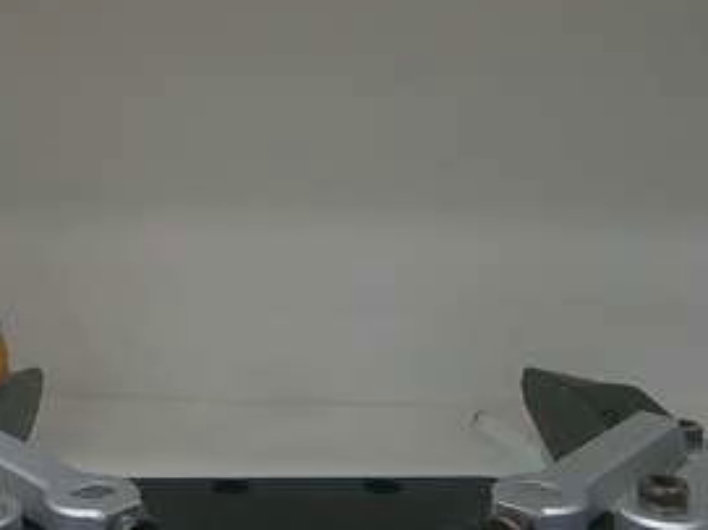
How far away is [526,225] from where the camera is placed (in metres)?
0.74

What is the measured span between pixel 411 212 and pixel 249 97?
13.9cm

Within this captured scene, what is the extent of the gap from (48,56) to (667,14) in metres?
0.42

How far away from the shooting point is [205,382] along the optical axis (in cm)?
75.8

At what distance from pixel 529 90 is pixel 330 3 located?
0.15 m

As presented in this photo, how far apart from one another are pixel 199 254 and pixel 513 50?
0.26 meters

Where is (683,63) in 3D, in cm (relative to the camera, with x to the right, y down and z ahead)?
(22.0, -13.7, 71.4)

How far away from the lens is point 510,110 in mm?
717

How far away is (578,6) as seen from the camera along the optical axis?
2.298 ft

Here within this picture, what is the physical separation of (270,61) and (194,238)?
0.452 feet

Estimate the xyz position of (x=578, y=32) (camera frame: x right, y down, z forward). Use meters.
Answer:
(0.150, -0.158, 0.705)

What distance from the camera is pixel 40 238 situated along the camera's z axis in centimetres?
72.6

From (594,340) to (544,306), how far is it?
43mm

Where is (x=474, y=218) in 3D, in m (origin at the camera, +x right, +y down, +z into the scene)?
(0.082, -0.034, 0.735)

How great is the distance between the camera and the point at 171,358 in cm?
75.3

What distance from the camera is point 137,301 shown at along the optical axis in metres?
0.74

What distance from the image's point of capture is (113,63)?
69.7cm

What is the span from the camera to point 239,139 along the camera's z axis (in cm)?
71.4
